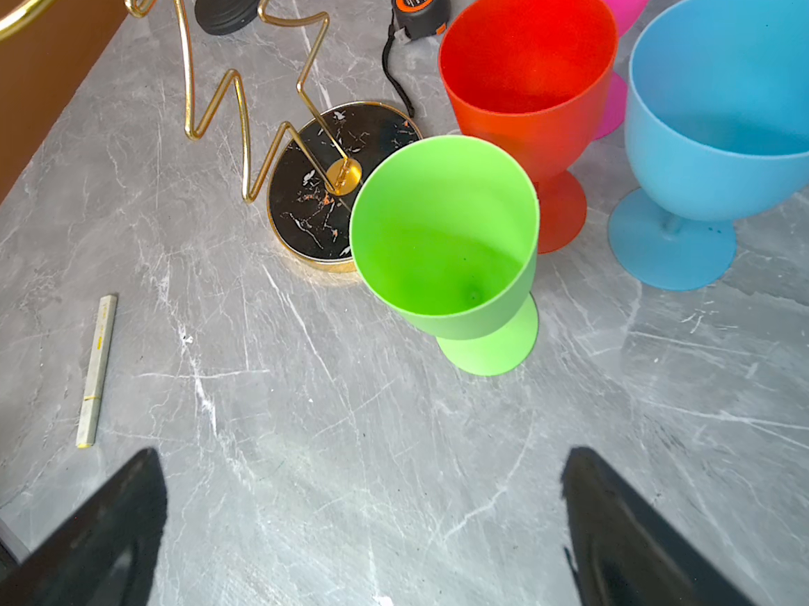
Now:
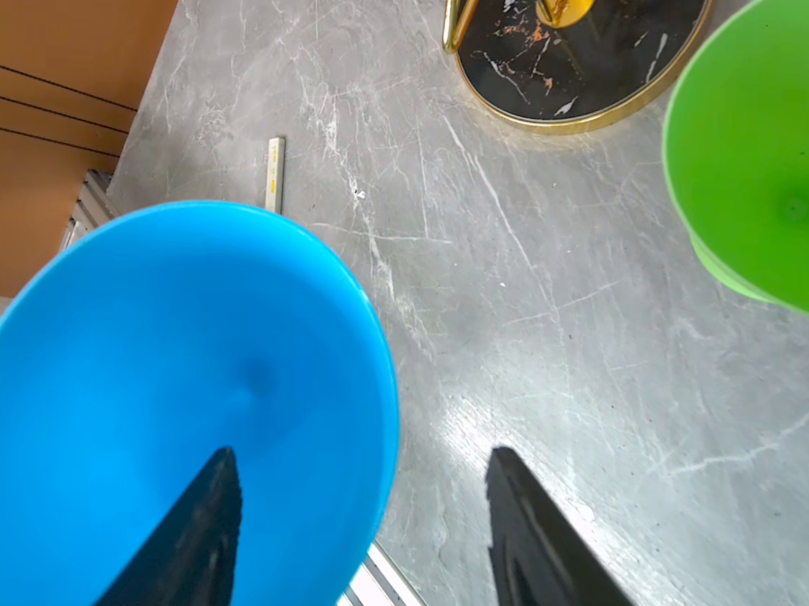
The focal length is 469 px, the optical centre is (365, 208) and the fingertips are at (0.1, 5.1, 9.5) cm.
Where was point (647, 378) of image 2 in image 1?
[421, 456]
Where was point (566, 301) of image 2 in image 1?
[359, 404]
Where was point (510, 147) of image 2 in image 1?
[313, 285]
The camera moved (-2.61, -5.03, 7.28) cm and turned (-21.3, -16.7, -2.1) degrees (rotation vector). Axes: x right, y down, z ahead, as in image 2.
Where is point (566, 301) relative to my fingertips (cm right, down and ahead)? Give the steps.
In image 1: (359, 404)
Lens distortion: small, but non-square pixels can throw off triangulation
Depth by eye ≈ 29.2 cm
Right of the camera ≈ 12.5 cm
Down from the camera ≈ 5.4 cm
Offset = (right, down, depth) - fingertips = (12.5, 5.4, 29.2) - (0.1, 5.1, 9.5) = (12.4, 0.3, 19.7) cm
Would the fingertips close on that exact spot? no
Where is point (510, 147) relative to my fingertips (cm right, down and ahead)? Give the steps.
In image 1: (313, 285)
Lens distortion: small
Corrected for the turn = (313, 285) rotated by (21.3, 16.7, 2.1) degrees = (453, 108)
Disparity in x = 453 - 510 = -57 px
Pixels from centre = 453 - 365 = 88 px
Depth = (focal length * move right - pixels from centre * move ahead) / disparity = (469 * (-2.61) - 88 * 7.28) / (-57) = (-1224.09 - 640.64) / (-57) = -1864.73 / (-57) = 32.7 cm
Right of the camera ≈ 10.1 cm
Down from the camera ≈ -3.9 cm
Offset = (right, down, depth) - fingertips = (10.1, -3.9, 32.7) - (0.1, 5.1, 9.5) = (10.0, -9.0, 23.2) cm
Would the fingertips close on that exact spot? no
